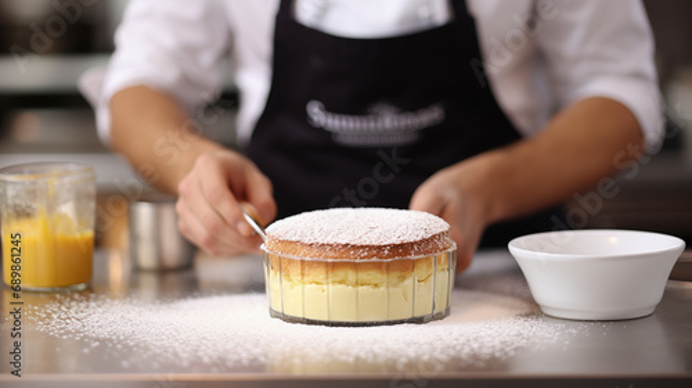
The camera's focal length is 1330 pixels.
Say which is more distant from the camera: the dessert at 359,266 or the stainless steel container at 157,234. stainless steel container
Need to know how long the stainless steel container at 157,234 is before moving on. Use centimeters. 7.8
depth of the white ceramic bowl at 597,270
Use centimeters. 105.2
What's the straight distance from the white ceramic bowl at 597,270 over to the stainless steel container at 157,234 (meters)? 0.486
